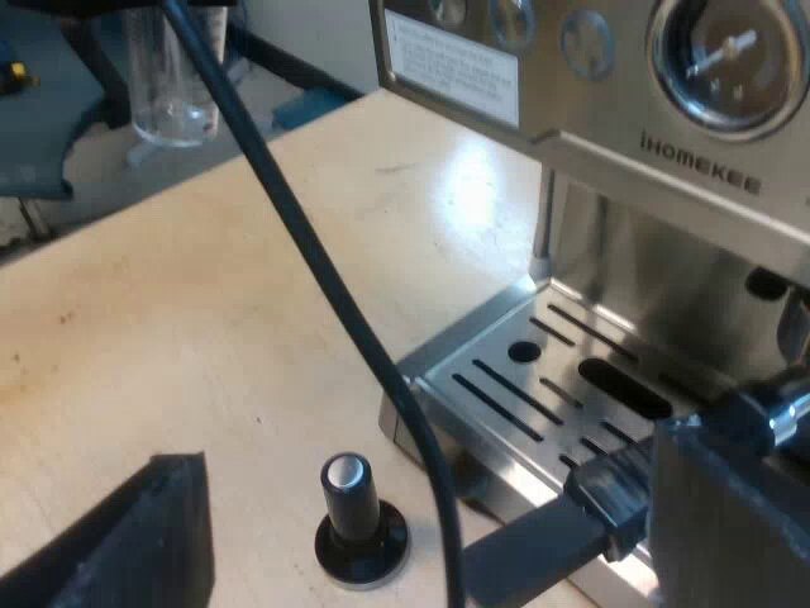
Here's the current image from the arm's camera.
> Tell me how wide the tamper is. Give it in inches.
1.7 in
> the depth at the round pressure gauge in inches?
7.6 in
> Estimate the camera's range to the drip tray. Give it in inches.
16.7 in
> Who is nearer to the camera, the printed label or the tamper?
the printed label
